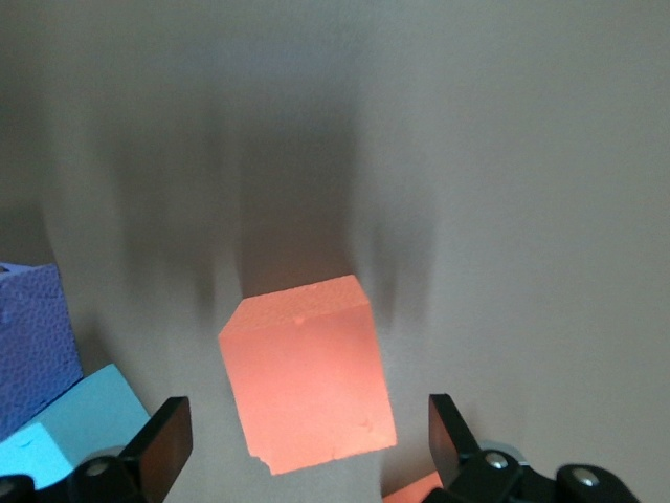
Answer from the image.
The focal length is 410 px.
- How far off is the orange block at pixel column 298, row 346 from the hand's fingertips?
- ~2.6cm.
- Relative to my gripper, is the purple block at pixel column 40, row 367 on the left or the right?
- Left.
- Going by the picture from the wrist, should the gripper shift up or shift down to point at the light blue block at pixel column 98, row 416?
- Down.
- Give the lateral move that would center the gripper on the light blue block at pixel column 98, row 416.
- Left: 9.7cm.
- After going 3cm forward, am I still short of the light blue block at pixel column 98, row 416?
- No.
- Distance the end effector must still advance to draw level with the purple block at pixel column 40, row 367?
- ~1.8cm.
